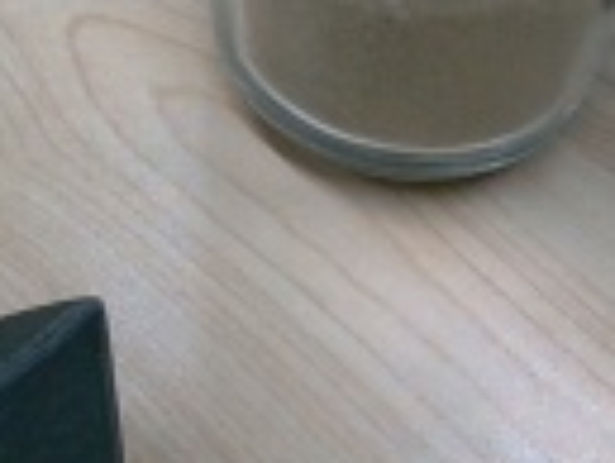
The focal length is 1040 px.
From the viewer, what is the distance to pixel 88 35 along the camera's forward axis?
6.93 inches

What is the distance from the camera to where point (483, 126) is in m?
0.147

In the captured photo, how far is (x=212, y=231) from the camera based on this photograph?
0.150m

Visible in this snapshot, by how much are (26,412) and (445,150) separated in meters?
0.085

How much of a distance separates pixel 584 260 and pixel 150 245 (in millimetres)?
62

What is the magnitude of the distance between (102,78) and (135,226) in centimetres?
3.1

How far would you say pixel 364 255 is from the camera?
0.149 meters

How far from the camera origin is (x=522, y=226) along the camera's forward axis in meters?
0.155

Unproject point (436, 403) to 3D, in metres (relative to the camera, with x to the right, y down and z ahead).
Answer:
(0.017, 0.022, 0.133)

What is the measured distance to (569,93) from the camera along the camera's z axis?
0.154 metres

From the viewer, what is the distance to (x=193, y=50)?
0.176m

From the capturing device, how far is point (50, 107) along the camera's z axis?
164 mm

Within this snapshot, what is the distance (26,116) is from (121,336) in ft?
0.140

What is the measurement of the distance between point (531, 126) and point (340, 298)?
0.128ft

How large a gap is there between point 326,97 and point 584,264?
0.045m

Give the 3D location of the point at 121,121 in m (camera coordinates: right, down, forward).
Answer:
(-0.026, -0.016, 0.163)

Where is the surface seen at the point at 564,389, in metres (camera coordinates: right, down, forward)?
(0.035, 0.021, 0.135)

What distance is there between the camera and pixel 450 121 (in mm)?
145
